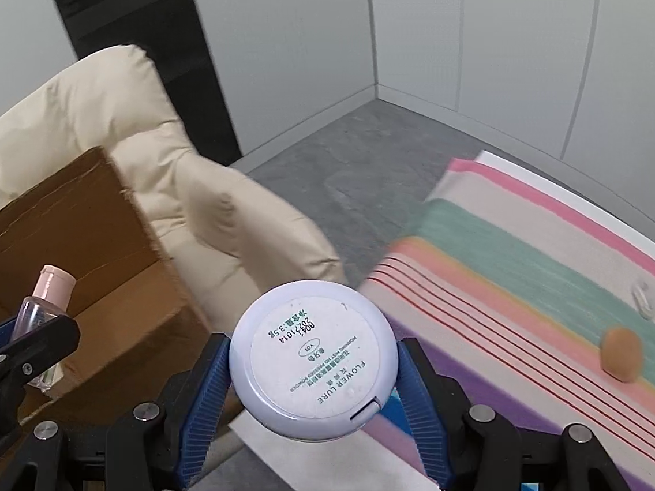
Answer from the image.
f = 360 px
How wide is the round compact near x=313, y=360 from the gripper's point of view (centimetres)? ~5.5 cm
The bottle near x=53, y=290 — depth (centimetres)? ~14.3 cm
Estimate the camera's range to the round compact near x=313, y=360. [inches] ~4.4 in
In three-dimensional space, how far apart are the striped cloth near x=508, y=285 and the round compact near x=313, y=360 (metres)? ~0.346 m
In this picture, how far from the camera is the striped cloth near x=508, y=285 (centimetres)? ~36.8 cm
